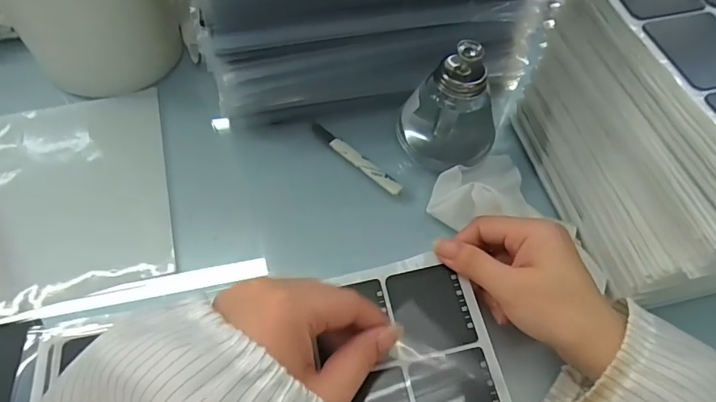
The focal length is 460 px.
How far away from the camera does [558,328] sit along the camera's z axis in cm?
26.7

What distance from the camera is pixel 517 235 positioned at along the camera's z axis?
29.5cm

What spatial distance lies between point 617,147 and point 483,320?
0.145 meters

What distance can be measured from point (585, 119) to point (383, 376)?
0.227 meters

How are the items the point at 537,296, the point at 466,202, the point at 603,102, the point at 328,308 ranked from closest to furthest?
1. the point at 328,308
2. the point at 537,296
3. the point at 603,102
4. the point at 466,202

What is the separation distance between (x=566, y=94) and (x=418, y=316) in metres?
0.198

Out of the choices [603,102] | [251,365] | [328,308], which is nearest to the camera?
[251,365]

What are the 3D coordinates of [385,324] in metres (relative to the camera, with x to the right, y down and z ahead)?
(0.016, 0.069, 0.255)

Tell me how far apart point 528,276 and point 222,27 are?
0.274 meters

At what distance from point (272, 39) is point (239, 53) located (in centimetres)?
2.8

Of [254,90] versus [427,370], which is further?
[254,90]

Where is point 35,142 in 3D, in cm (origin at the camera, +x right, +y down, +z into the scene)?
(-27.1, -4.9, 38.3)

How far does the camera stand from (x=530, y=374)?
300mm

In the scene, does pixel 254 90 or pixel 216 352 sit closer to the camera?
pixel 216 352

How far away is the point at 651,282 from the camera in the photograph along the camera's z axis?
0.289 metres

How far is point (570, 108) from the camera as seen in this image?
0.339m

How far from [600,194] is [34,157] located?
44.1 centimetres

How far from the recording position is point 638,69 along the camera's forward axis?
271 mm

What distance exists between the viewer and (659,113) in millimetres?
263

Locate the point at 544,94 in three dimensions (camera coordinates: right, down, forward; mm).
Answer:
(151, -87, 370)

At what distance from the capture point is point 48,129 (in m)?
0.400

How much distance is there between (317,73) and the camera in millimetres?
381
